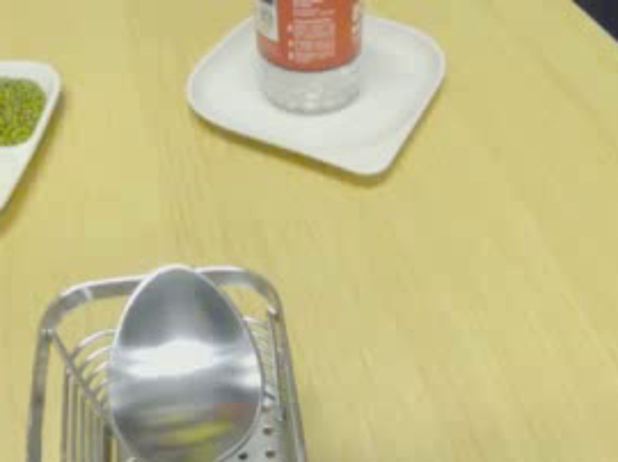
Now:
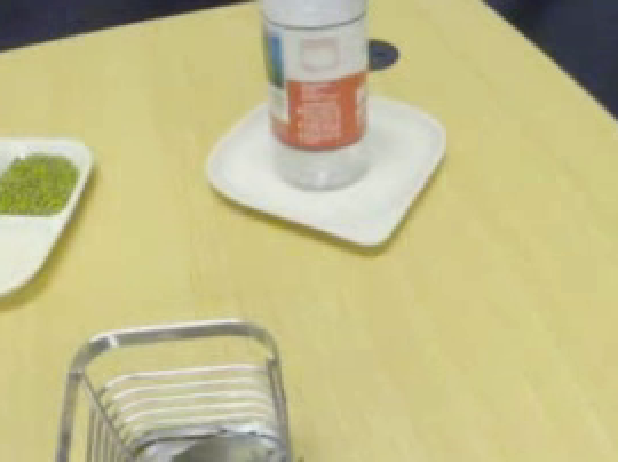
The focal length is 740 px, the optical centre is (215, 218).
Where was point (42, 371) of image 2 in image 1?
[9, 319]
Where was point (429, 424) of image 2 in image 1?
[438, 374]
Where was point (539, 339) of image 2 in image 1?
[552, 280]
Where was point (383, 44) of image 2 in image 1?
out of view
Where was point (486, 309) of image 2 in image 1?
[494, 247]
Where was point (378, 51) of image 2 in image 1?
out of view
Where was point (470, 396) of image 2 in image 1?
[481, 343]
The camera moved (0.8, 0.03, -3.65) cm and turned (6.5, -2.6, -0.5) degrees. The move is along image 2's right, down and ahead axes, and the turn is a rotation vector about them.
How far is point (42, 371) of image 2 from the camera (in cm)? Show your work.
Same point in image 1: (9, 319)
Lens distortion: too large to triangulate
Estimated depth ≈ 37.1 cm
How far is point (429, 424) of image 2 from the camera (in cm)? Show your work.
Same point in image 1: (438, 374)
Lens distortion: too large to triangulate
Estimated depth ≈ 30.7 cm
